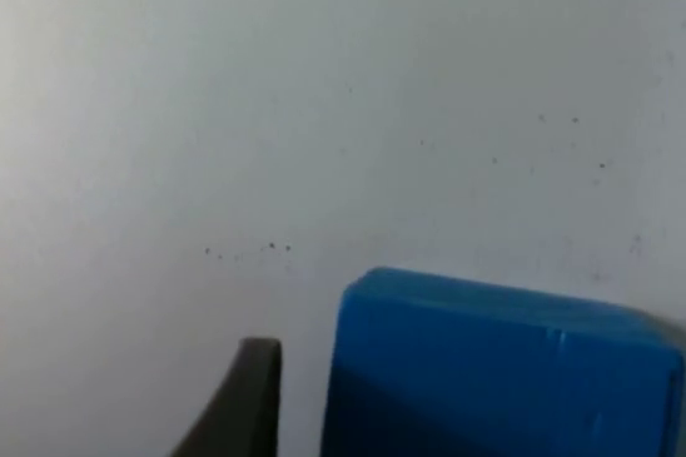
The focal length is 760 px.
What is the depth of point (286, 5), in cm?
17.6
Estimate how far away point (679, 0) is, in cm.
15.5
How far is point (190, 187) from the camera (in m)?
0.179
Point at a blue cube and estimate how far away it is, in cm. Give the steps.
Position in the image: (458, 373)
Opposite edges: (332, 365), (678, 403)
Apparent size = sqrt((678 - 332)^2 + (403 - 365)^2) = 348 px
Real size ≈ 4.9 cm
Depth = focal length * real size / apparent size = 760 * 4.9 / 348 = 10.7 cm
